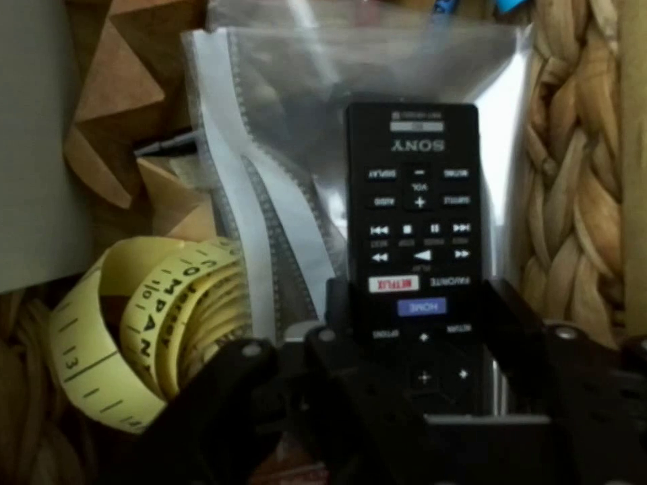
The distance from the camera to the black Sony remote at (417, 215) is 0.146m.
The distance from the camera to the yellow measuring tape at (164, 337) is 0.134m.
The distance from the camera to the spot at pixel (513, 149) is 0.166m.
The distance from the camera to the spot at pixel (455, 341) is 0.147m.
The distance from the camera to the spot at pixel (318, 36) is 0.156m.
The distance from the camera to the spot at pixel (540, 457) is 0.086m.
